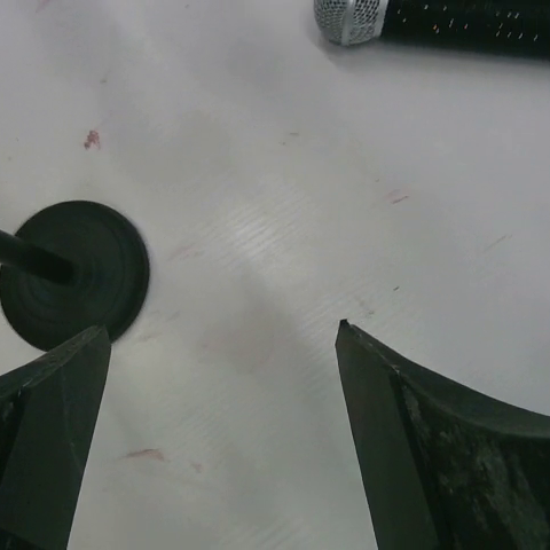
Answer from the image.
### Would you need to slide right to line up with the black microphone at pixel x=539, y=28? Answer yes or no.
Yes

### Along the direction of approach, how far does the black microphone at pixel x=539, y=28 lie ahead of the tips (centimeters)?
About 21.7 centimetres

